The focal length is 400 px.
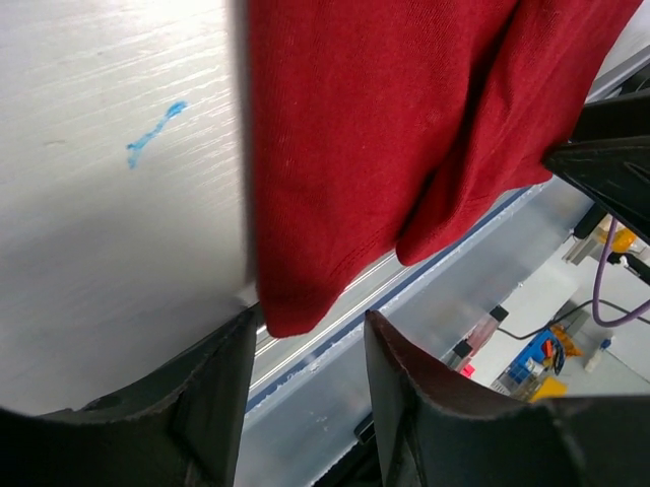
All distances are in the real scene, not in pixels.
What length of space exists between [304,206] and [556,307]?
2966 millimetres

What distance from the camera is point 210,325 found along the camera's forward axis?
0.436 feet

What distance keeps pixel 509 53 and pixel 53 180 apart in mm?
128

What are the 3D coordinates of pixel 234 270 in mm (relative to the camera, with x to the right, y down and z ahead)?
(-30, 7, 121)

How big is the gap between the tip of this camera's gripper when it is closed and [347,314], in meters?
0.066

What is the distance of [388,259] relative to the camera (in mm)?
200

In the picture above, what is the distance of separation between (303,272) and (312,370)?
0.108 meters

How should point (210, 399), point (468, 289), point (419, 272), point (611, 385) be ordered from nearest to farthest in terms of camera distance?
point (210, 399) < point (419, 272) < point (468, 289) < point (611, 385)

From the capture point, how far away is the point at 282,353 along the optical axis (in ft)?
0.609

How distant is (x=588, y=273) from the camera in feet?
8.838

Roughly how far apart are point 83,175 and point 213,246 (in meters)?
0.041

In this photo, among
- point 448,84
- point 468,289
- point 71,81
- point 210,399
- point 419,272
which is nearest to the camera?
point 71,81

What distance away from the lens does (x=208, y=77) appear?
7.5 centimetres

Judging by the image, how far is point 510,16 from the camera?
0.123 metres

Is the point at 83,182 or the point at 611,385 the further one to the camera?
the point at 611,385

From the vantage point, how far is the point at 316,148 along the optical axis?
4.07 inches

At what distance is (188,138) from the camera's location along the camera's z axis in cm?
8.0

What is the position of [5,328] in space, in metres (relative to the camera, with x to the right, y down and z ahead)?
(-0.067, 0.017, 0.080)

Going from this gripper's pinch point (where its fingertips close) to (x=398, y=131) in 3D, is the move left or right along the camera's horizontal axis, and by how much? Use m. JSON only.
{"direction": "right", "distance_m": 0.029}

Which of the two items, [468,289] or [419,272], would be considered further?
[468,289]

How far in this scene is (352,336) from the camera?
0.231 metres

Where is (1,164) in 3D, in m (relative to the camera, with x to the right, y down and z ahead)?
(-0.052, -0.013, 0.061)

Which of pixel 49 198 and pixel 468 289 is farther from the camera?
pixel 468 289

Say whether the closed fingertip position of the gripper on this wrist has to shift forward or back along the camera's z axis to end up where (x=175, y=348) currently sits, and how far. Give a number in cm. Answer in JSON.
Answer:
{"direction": "back", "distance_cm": 2.1}

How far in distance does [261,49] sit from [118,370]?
97 millimetres

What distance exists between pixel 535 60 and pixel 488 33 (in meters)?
0.018

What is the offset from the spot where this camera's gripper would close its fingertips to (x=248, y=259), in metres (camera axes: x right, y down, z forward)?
(-0.018, -0.021, -0.025)
